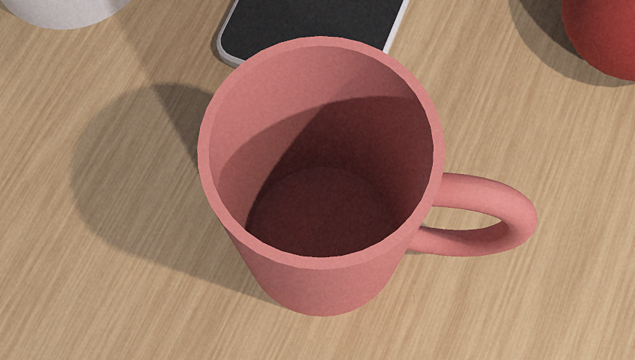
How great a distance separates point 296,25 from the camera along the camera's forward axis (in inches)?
11.91

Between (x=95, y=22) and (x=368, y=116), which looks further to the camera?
(x=95, y=22)

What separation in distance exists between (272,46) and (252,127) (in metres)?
0.037

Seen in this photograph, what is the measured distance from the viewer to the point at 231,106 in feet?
0.624

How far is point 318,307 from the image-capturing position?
0.242 m

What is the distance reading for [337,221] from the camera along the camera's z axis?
11.01 inches

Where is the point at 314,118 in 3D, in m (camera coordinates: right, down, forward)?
(-0.001, -0.022, 0.235)

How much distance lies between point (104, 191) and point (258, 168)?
0.079m

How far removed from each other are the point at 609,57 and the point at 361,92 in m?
0.122

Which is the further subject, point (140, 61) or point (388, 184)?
point (140, 61)

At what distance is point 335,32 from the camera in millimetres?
301

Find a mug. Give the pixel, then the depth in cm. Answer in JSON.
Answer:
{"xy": [338, 174], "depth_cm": 28.6}

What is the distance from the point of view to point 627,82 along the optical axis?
0.989 feet

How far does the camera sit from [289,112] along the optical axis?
0.742 ft

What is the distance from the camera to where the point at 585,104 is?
0.299 m

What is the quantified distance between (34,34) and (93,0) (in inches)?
1.44

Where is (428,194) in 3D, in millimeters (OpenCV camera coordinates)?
(29, 4, 174)

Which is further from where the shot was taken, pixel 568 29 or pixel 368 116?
pixel 568 29
